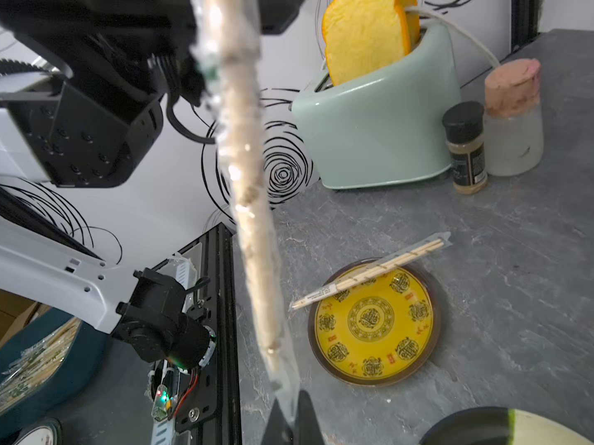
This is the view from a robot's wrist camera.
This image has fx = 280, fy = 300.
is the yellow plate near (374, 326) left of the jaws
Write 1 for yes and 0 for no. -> 0
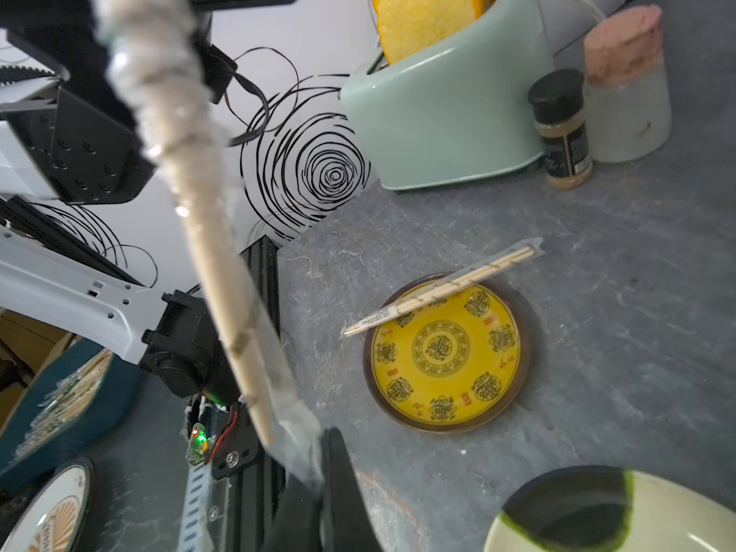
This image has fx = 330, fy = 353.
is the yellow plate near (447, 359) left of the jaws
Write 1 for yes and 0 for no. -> 0
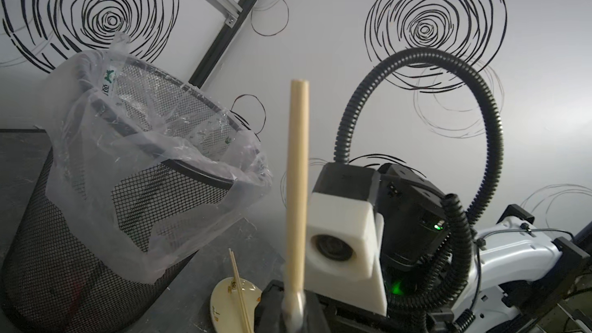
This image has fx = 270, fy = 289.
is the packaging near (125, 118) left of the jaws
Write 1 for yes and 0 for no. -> 1
